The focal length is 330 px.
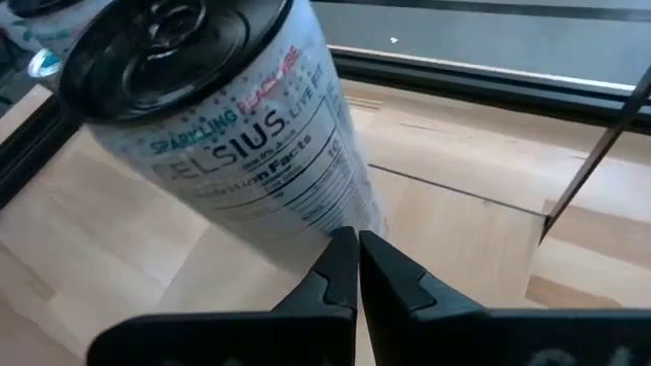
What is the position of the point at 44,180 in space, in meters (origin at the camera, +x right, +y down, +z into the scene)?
(-0.335, -0.003, 0.400)

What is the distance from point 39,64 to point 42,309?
21.4cm

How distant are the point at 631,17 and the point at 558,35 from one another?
0.273 meters

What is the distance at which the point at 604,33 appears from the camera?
130.8 cm

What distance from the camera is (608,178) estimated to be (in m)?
0.216

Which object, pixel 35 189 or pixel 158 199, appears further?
pixel 35 189

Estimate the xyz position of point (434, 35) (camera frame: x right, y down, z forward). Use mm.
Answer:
(516, -698, 1557)

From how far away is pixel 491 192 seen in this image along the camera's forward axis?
0.235 m

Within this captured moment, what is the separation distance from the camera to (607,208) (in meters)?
0.208

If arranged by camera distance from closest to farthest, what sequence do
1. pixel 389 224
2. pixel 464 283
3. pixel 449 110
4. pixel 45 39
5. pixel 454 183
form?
1. pixel 45 39
2. pixel 464 283
3. pixel 389 224
4. pixel 454 183
5. pixel 449 110

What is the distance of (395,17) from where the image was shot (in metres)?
1.694

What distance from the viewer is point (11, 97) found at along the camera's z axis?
2.355 meters

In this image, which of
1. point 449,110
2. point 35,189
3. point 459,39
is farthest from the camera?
point 459,39

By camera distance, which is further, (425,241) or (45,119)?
(45,119)

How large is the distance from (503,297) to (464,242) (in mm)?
33

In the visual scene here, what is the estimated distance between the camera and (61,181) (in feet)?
1.278

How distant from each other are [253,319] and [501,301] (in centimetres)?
16.5

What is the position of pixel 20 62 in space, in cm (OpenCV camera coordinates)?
(-236.3, -93.4, 260.4)

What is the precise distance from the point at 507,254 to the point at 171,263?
10.12 inches

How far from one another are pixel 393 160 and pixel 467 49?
1.434m

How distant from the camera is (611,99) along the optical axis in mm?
228

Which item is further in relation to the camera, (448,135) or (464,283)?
(448,135)

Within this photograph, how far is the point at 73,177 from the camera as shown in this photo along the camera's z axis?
386 millimetres
